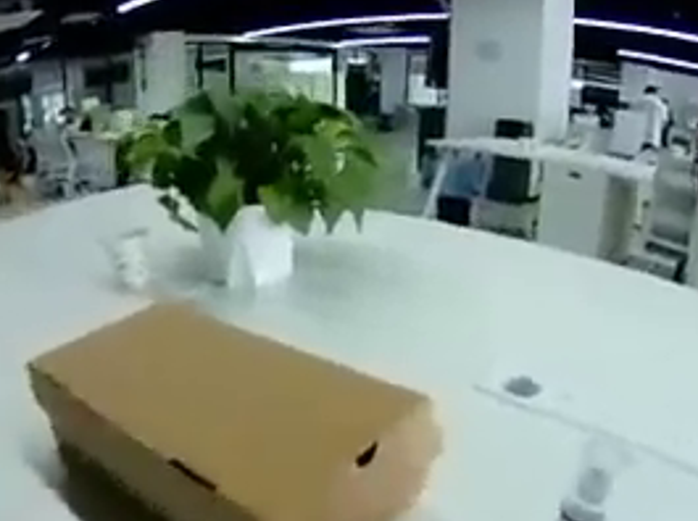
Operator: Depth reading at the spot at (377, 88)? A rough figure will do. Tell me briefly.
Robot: About 250 inches.
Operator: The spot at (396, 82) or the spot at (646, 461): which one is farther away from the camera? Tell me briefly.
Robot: The spot at (396, 82) is farther.
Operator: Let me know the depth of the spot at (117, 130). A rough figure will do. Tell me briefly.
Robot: Roughly 226 inches.
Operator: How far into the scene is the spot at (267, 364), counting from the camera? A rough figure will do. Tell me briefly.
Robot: The depth is 16 inches.
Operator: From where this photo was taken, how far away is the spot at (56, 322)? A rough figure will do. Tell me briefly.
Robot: Depth: 28 inches.
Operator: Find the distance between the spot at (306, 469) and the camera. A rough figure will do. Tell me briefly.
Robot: Around 11 inches.
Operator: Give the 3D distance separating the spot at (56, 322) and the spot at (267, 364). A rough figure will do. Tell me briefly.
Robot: roughly 19 inches
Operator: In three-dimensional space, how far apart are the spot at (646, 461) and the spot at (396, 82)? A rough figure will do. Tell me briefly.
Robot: ~248 inches
